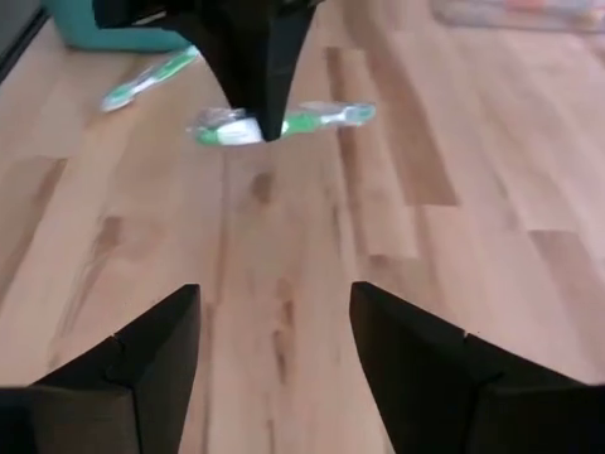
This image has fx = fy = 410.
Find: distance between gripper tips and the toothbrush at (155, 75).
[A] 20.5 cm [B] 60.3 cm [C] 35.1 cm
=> C
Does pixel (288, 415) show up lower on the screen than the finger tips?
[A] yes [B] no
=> A
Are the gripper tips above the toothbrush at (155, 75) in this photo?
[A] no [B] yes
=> A
